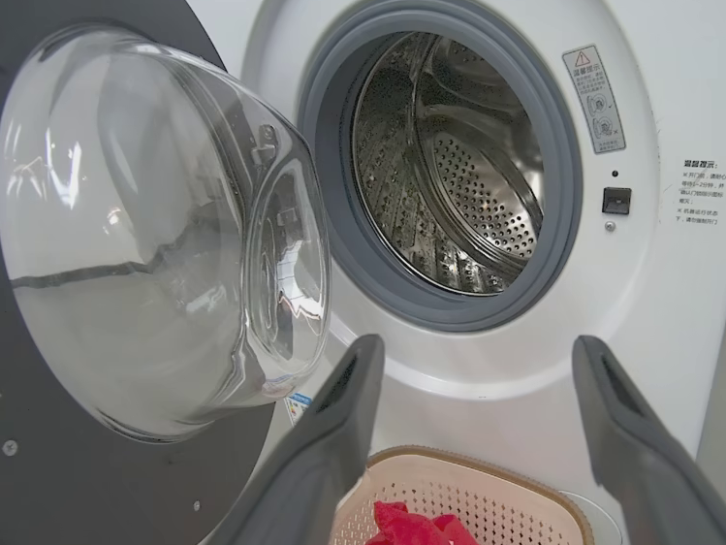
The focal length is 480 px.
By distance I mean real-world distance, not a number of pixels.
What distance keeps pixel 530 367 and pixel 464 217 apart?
370 mm

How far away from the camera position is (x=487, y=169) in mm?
721

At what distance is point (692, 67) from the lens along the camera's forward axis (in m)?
0.267

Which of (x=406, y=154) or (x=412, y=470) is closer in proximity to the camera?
(x=412, y=470)

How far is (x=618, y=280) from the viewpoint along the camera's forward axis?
0.367 meters

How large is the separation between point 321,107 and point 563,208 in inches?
10.59

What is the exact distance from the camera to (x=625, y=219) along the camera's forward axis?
345mm

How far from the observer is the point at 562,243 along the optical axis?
1.268 ft

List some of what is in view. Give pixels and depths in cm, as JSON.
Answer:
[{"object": "machine", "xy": [687, 41], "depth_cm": 26.4}, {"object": "basket", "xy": [560, 521], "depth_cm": 46.0}]

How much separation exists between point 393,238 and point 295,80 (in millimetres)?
246

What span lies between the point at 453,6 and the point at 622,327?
295mm

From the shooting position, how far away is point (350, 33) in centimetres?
43.8

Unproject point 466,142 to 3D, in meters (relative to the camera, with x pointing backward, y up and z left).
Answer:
(-0.734, 0.206, -0.161)

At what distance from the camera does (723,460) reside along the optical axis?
1.895 feet

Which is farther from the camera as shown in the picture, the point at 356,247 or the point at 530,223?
the point at 530,223

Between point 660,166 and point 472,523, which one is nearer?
point 660,166

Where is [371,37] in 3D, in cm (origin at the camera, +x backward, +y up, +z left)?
(-42.6, 20.9, -0.7)

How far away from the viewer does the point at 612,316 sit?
37.8 cm
